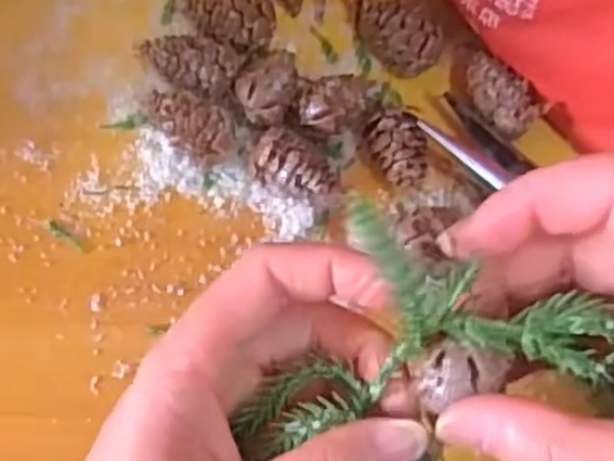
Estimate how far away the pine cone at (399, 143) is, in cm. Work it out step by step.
Opposite edges: (394, 108), (394, 189)
True span ≈ 3.1 cm
Apparent span = 189 - 108 = 81 px
Focal length ≈ 810 px
Distance = focal length · true span / apparent span = 810 · 3.1 / 81 = 31.0 cm
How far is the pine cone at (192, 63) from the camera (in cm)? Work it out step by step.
Opposite edges: (139, 49), (237, 76)
True span ≈ 3.9 cm
Apparent span = √((237 - 139)² + (76 - 49)²) = 102 px
Distance = focal length · true span / apparent span = 810 · 3.9 / 102 = 31.0 cm
